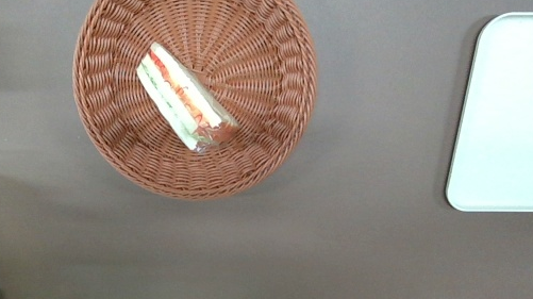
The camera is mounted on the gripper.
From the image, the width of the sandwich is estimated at six centimetres.
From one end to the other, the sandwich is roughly fourteen centimetres.
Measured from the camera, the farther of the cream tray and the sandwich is the cream tray.
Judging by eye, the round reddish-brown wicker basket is fifty centimetres from the camera.
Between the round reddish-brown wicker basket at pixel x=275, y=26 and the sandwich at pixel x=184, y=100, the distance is fifteen centimetres.
